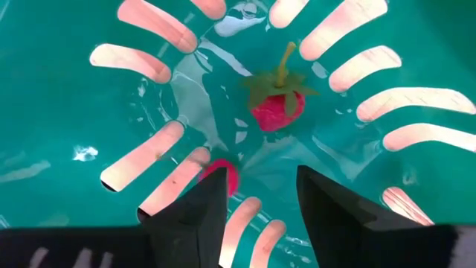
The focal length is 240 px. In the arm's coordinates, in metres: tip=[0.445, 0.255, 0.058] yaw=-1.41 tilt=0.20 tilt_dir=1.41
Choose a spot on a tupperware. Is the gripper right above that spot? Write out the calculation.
Tupperware: pixel (89, 105)
Spot straight below the gripper: (274, 137)
Gap right in the picture ≈ -0.092 m
Gap up in the picture ≈ 0.028 m
Picture right, in the arm's axes = (cos(yaw), sin(yaw)) = (cos(-1.41), sin(-1.41)) = (0.160, -0.987)
Picture up, in the arm's axes = (-sin(yaw), cos(yaw)) = (0.987, 0.160)
Move = gap right × picture right + gap up × picture up = -0.092 × (0.160, -0.987) + 0.028 × (0.987, 0.160) = (0.013, 0.095) m
Goal = tip + move = (0.445, 0.255) + (0.013, 0.095) = (0.458, 0.350) m
Length of the move = √(0.013² + 0.095²) = 0.096 m
Lined up (within 0.02 m)? 0.096 ≥ 0.02, so no
